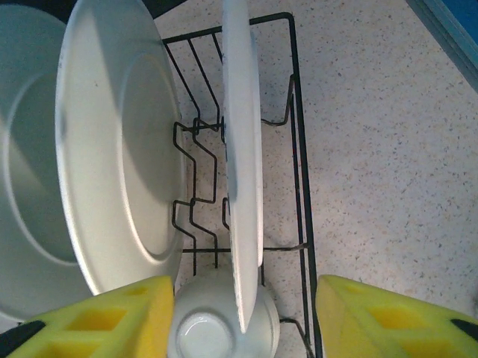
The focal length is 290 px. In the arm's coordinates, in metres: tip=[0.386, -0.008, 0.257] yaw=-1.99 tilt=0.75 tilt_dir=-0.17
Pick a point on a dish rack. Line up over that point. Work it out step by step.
Dish rack: pixel (298, 112)
Spot straight below the gripper: (294, 268)
Error right in the image ≈ 0.019 m
Error up in the image ≈ 0.125 m
Image right, in the arm's axes = (cos(yaw), sin(yaw)) = (cos(-1.99), sin(-1.99)) = (-0.407, -0.913)
Image up, in the arm's axes = (-sin(yaw), cos(yaw)) = (0.913, -0.407)
Move = error right × image right + error up × image up = 0.019 × (-0.407, -0.913) + 0.125 × (0.913, -0.407) = (0.106, -0.068) m
New position = tip + move = (0.386, -0.008) + (0.106, -0.068) = (0.492, -0.076) m
Length of the move = √(0.106² + (-0.068)²) = 0.126 m
Lined up before the move (within 0.02 m)? 0.126 ≥ 0.02, so no
